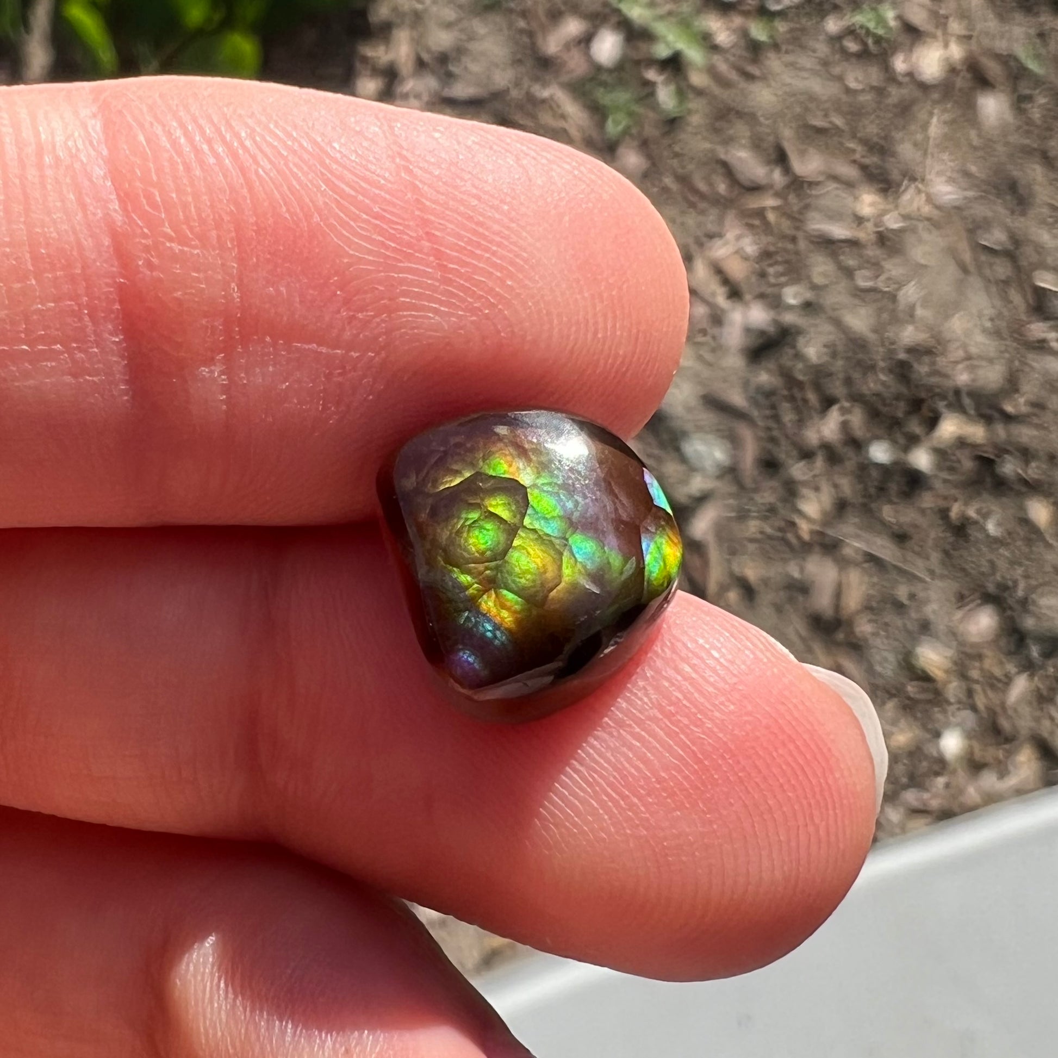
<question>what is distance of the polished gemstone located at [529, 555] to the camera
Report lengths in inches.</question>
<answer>2.8 in.</answer>
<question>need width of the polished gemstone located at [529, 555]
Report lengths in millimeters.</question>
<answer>12 mm.</answer>
